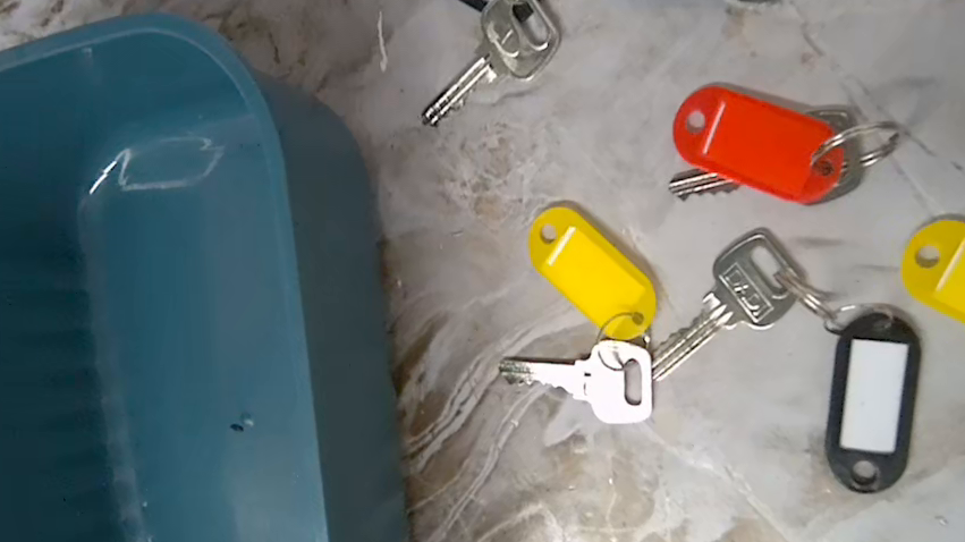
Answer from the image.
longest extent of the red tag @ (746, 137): 0.049 m
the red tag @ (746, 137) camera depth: 0.219 m
